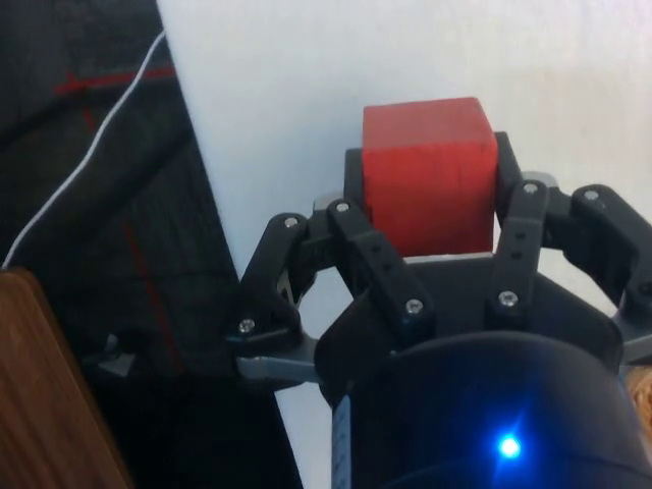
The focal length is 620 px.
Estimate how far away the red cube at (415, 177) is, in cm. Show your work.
True span ≈ 4.1 cm
Opposite edges: (363, 179), (497, 175)
Apparent span = √((497 - 363)² + (179 - 175)²) = 134 px
Depth = focal length × true span / apparent span = 620 × 4.1 / 134 = 19.0 cm
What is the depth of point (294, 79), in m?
0.363
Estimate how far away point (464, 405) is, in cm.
10.8
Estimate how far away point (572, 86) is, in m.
0.341
